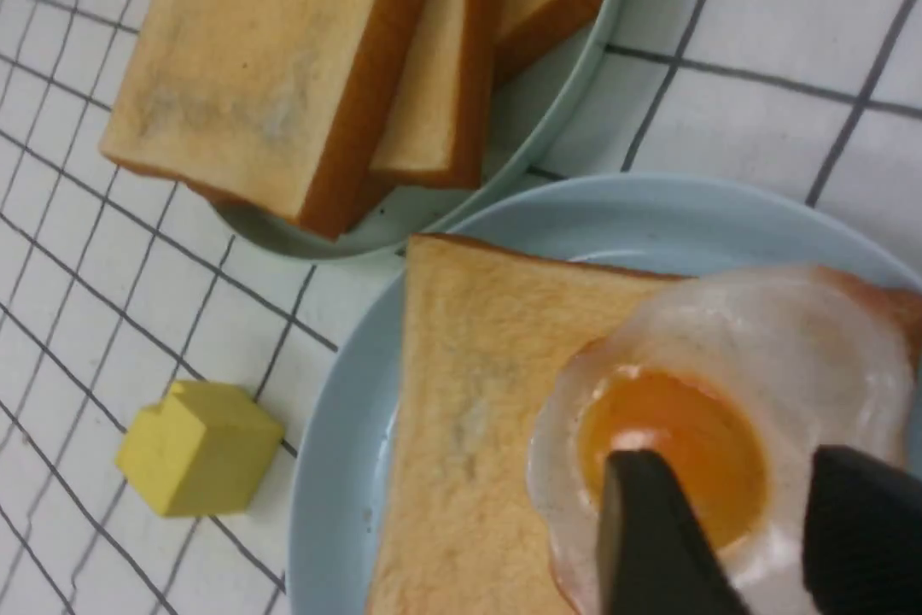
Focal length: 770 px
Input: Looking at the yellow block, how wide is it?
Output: 48 mm
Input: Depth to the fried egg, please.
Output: 158 mm
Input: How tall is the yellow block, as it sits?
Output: 35 mm
